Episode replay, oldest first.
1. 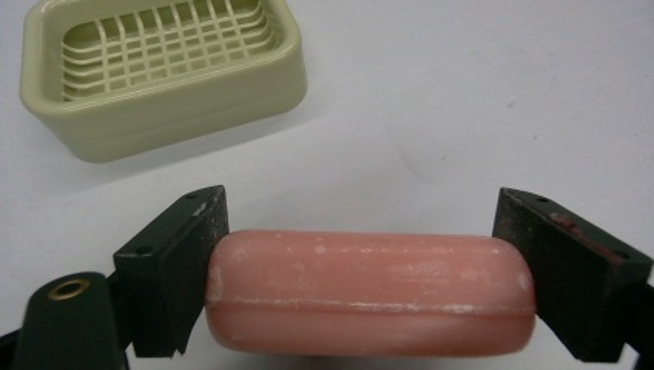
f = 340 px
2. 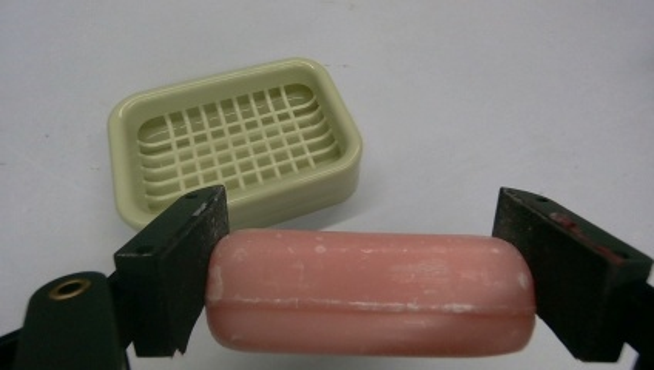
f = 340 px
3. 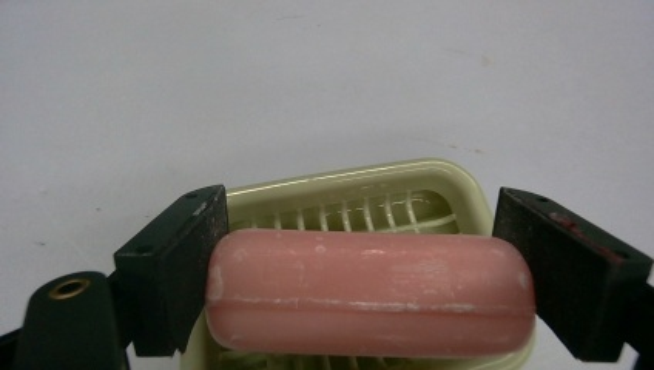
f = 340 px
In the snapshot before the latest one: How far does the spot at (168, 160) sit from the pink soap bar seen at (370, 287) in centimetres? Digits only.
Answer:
14.6
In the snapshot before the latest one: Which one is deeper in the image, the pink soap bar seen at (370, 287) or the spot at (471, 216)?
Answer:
spot at (471, 216)
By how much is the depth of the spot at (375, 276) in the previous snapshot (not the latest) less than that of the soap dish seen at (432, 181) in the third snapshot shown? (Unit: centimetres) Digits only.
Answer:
6.8
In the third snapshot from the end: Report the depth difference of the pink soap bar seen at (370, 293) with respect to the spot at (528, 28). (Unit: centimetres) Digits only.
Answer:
-13.7
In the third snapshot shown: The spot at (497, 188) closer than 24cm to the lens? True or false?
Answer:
True.
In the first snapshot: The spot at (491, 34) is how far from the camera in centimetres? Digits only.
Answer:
20.7
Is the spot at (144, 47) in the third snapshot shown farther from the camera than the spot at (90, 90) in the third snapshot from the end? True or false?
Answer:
True.
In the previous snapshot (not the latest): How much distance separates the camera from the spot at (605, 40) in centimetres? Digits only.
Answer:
27.4
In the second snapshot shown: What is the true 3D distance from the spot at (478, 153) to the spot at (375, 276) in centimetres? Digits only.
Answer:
16.8
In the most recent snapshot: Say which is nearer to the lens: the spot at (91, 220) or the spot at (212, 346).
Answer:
spot at (212, 346)
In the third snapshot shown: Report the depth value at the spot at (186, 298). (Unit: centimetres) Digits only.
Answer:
7.2
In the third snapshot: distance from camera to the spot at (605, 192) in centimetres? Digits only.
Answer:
17.7
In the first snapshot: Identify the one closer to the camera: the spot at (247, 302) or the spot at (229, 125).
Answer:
spot at (247, 302)
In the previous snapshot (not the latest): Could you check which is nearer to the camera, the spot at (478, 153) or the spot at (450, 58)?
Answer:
spot at (478, 153)
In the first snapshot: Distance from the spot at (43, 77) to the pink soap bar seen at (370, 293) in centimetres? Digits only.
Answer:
16.5
